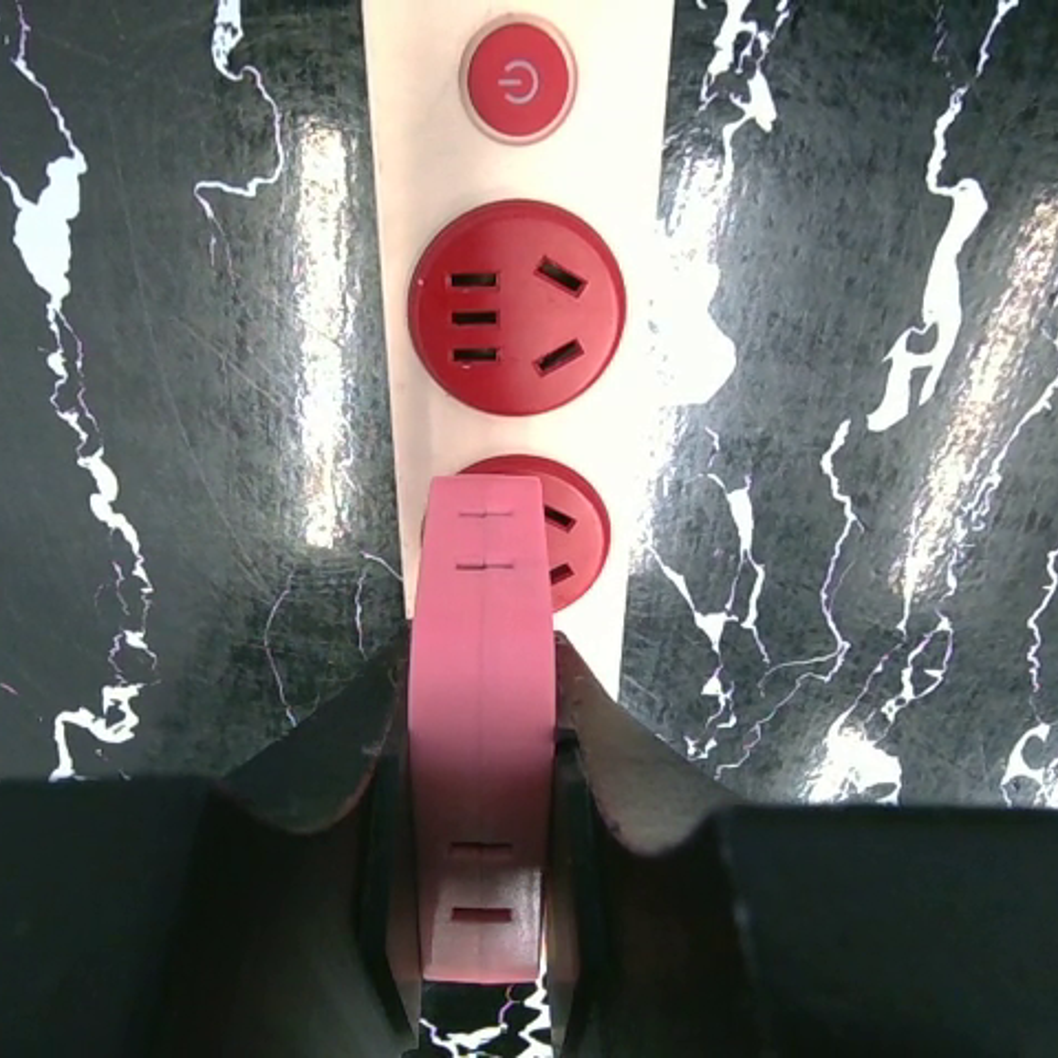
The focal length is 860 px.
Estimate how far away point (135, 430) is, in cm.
18.6
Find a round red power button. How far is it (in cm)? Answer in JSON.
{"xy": [519, 71], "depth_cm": 12.7}
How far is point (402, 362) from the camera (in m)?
0.154
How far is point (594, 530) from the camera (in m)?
0.166
